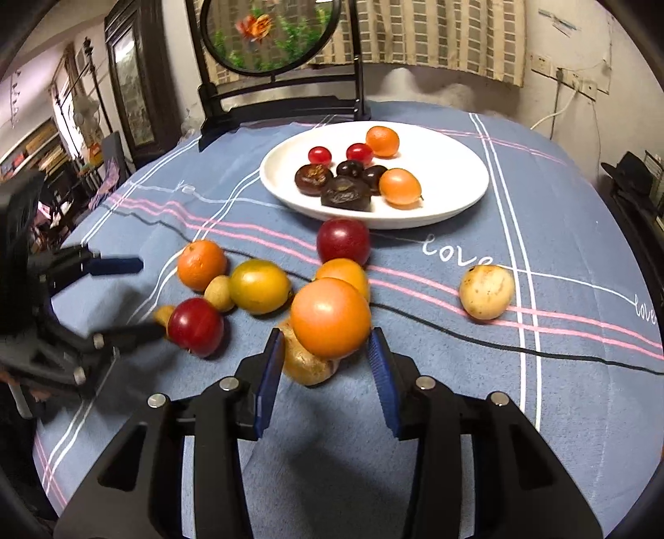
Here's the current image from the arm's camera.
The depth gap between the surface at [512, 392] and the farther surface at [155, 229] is one hundred sixty millimetres.
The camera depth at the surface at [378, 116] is four hundred thirty millimetres.
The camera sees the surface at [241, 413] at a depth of sixty-five millimetres.
